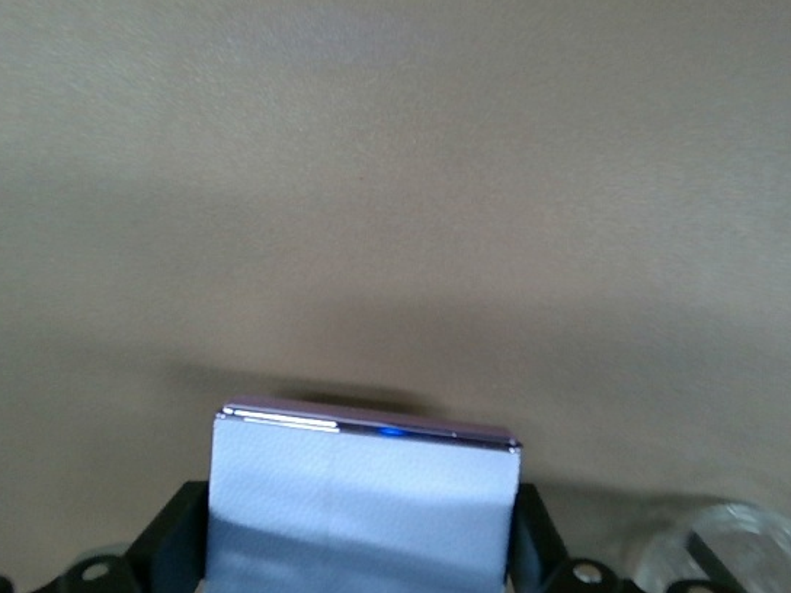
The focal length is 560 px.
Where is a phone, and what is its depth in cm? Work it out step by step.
Position in the image: (358, 522)
Endpoints: (210, 519), (507, 540)
Size in pixels = √((507 - 210)² + (540 - 519)²) = 298 px
True size ≈ 7.0 cm
Distance from the camera = focal length · true size / size in pixels = 560 · 7.0 / 298 = 13.2 cm
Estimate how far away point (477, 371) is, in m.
0.171
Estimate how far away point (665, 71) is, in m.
0.160
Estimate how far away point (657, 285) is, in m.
0.168
